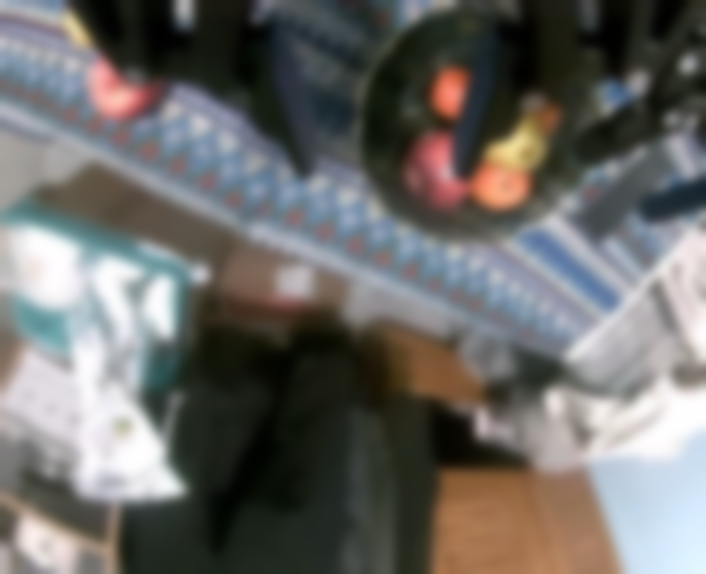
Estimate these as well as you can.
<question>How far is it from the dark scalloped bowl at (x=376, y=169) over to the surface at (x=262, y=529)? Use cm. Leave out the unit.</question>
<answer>44.1</answer>
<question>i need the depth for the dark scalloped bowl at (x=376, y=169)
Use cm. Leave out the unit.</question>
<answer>29.8</answer>
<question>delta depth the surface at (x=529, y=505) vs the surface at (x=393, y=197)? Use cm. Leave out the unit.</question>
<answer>38.0</answer>
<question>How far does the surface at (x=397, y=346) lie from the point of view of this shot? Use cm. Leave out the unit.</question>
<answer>90.0</answer>
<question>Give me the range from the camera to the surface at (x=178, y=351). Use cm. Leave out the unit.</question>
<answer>51.9</answer>
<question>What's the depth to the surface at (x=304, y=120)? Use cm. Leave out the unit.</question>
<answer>9.4</answer>
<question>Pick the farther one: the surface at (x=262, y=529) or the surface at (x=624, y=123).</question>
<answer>surface at (x=262, y=529)</answer>
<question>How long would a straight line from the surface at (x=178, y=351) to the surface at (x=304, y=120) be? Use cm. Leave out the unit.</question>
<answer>52.2</answer>
